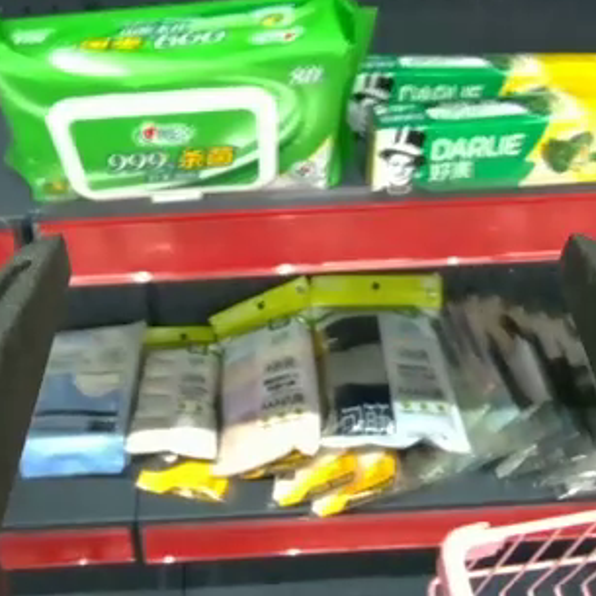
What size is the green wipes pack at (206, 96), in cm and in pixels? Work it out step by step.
Real span ≈ 17.8 cm
Opposite edges: (4, 115), (348, 83)
Apparent span = √((348 − 4)² + (115 − 83)²) = 345 px
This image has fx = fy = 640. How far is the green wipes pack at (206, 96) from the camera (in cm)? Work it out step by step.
Depth = focal length × real span ÷ apparent span = 640 × 17.8 ÷ 345 = 33.0 cm
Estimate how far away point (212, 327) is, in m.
0.83
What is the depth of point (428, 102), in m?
0.40
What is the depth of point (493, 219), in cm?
40.7
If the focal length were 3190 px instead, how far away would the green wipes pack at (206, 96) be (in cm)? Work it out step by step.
Depth = focal length × real span ÷ apparent span = 3190 × 17.8 ÷ 345 = 164.6 cm
